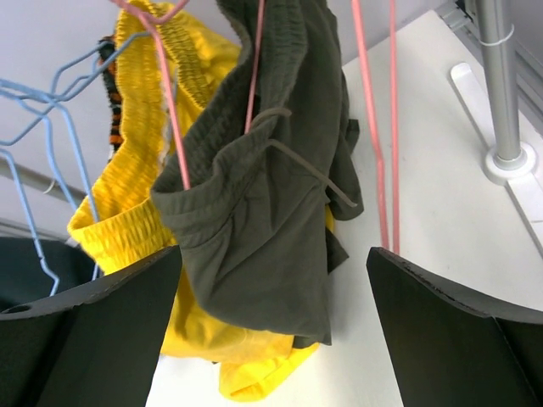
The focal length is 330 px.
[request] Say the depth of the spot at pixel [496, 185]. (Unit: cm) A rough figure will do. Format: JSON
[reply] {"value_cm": 47}
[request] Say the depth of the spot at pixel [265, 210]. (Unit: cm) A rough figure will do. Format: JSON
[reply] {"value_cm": 31}
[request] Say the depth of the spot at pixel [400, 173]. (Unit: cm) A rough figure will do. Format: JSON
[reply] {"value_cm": 56}
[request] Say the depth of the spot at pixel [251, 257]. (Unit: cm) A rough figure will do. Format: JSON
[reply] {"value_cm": 30}
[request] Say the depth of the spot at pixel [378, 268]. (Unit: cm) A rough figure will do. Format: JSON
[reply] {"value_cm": 13}
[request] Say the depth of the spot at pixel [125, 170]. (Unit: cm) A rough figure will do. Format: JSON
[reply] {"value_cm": 33}
